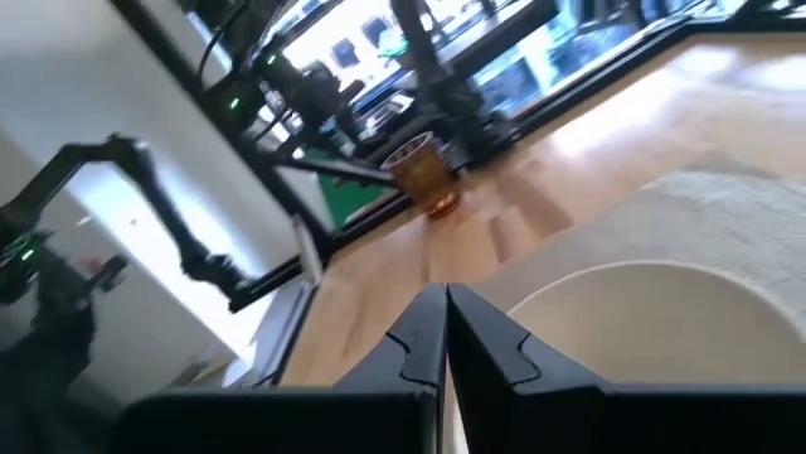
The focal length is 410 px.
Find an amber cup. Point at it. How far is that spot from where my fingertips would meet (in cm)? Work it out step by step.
Where the fingertips would meet: at (451, 297), depth ≈ 10.9 cm
Amber cup: at (416, 164), depth ≈ 62.0 cm
Forward = object depth - fingertip depth = 62.0 - 10.9 = 51.1 cm
Right of the fingertips ≈ -0.4 cm
Down from the fingertips ≈ -11.3 cm
Straight-line distance = √(forward² + right² + down²) = √(51.1² + (-0.4)² + (-11.3)²) = 52.3 cm
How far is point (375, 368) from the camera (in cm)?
6.3
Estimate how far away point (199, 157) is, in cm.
291.6
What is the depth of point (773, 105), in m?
0.383
